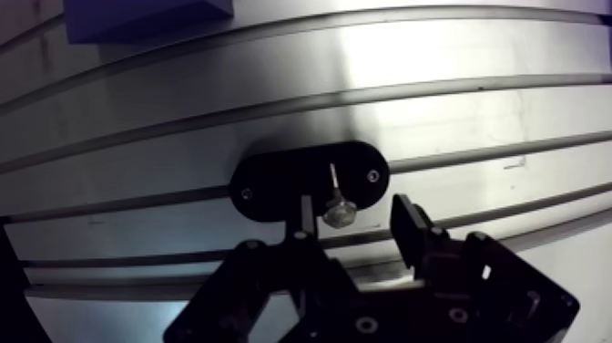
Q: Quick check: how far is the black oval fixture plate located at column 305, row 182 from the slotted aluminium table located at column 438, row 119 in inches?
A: 3.9 inches.
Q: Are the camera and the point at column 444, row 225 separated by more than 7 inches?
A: Yes.
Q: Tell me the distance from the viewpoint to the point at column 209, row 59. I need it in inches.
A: 8.2 inches.
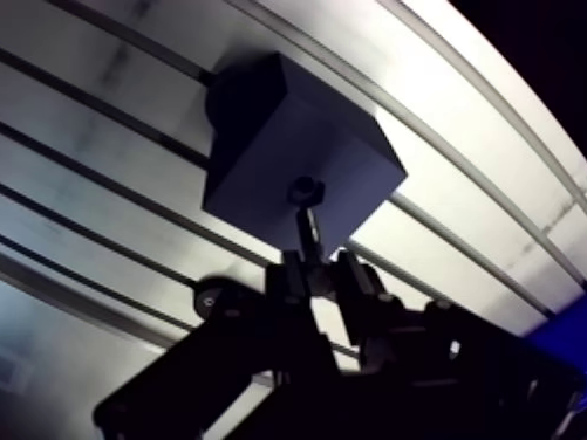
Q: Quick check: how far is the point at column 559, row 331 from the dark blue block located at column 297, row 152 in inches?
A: 14.8 inches.
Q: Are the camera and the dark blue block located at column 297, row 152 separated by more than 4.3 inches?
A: Yes.
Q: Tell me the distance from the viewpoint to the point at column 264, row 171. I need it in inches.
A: 8.3 inches.
